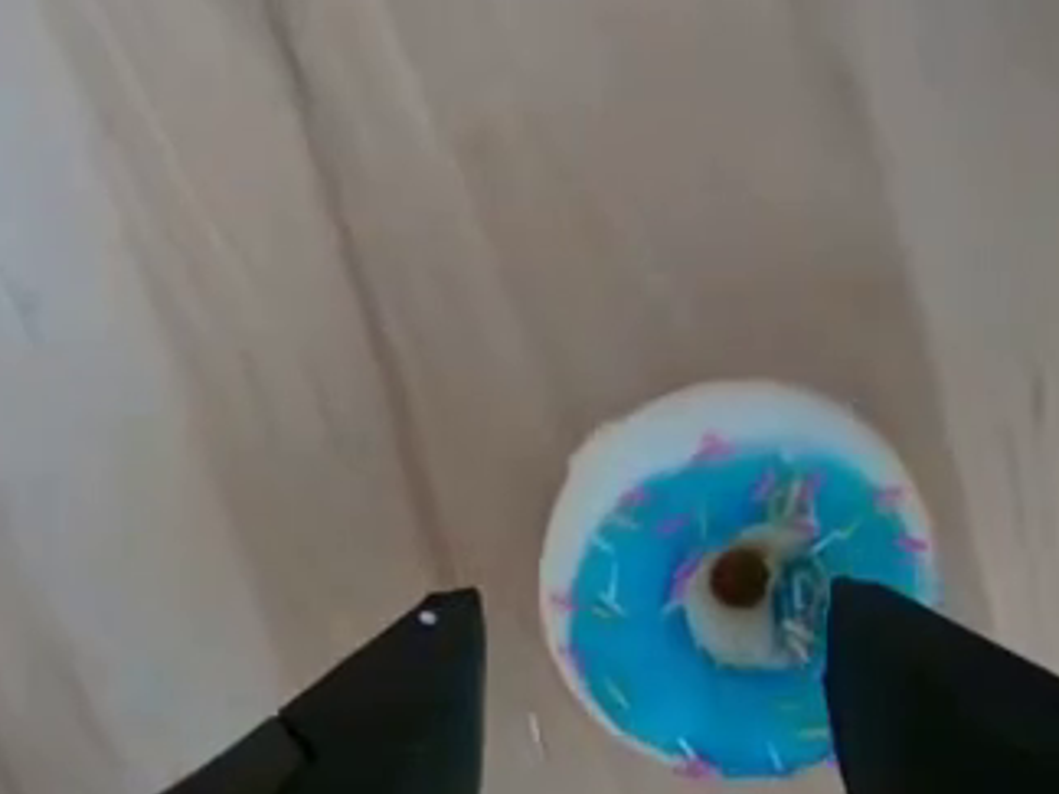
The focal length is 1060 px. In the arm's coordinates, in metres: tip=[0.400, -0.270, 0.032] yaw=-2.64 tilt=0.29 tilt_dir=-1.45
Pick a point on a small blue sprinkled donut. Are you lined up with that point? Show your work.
Small blue sprinkled donut: at (737, 622)
Spot straight below the gripper: (620, 577)
Gap right in the image ~ 0.014 m
Gap up in the image ~ -0.006 m
Image right, in the arm's axes = (cos(yaw), sin(yaw)) = (cos(-2.64), sin(-2.64)) = (-0.877, -0.481)
Image up, in the arm's axes = (-sin(yaw), cos(yaw)) = (0.481, -0.877)
Move = gap right * image right + gap up * image up = 0.014 * (-0.877, -0.481) + (-0.006) * (0.481, -0.877) = (-0.015, -0.001) m
Goal = tip + move = (0.400, -0.270) + (-0.015, -0.001) = (0.385, -0.271) m
Distance to move = sqrt((-0.015)**2 + (-0.001)**2) = 0.015 m
Lined up (within 0.02 m)? 0.015 < 0.02, so yes
